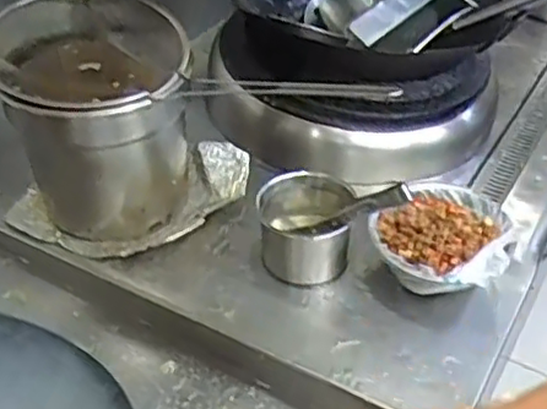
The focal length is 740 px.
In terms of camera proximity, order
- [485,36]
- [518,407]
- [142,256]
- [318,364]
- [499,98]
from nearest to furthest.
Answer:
[518,407] → [318,364] → [142,256] → [485,36] → [499,98]

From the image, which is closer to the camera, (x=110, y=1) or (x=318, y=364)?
(x=318, y=364)

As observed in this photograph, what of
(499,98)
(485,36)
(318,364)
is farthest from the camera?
(499,98)

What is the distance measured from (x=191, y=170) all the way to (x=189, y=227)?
16.7cm

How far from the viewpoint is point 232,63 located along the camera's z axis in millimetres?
1182

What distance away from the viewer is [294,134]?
1.14 metres

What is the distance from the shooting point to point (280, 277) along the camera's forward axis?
2.978 feet

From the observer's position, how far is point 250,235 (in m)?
0.97

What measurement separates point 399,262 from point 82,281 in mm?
409

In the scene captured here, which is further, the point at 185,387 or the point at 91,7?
the point at 91,7

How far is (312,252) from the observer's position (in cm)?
88.5

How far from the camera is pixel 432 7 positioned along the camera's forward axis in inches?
48.41

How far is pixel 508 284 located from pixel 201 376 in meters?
0.39

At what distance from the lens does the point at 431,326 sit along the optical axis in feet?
2.77

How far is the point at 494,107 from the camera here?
123.2 cm

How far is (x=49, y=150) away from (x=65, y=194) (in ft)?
0.23

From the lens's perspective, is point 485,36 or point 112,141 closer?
point 112,141

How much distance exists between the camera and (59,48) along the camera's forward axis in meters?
0.93

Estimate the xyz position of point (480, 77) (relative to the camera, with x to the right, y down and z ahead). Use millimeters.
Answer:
(340, -209, 1204)

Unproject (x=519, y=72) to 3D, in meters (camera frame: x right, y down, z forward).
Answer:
(0.468, -0.251, 1.389)

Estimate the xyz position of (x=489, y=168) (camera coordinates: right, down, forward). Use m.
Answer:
(0.357, -0.060, 1.207)

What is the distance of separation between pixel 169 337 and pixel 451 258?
0.35 m

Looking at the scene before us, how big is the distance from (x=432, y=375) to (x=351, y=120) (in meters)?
0.45
